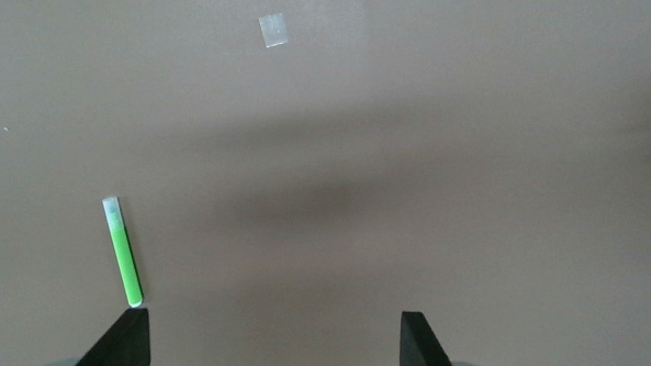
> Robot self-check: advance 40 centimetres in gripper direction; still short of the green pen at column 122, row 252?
No
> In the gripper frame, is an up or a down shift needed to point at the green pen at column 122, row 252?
Down
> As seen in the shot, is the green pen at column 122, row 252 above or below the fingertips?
Above
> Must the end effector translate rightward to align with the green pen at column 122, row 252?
No
